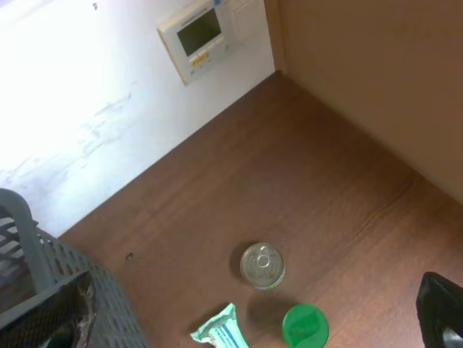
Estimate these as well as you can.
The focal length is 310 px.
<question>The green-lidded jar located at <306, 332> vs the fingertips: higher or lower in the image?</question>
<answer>lower</answer>
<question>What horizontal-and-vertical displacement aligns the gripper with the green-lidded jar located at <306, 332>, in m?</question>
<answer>0.063 metres to the right and 0.307 metres down</answer>
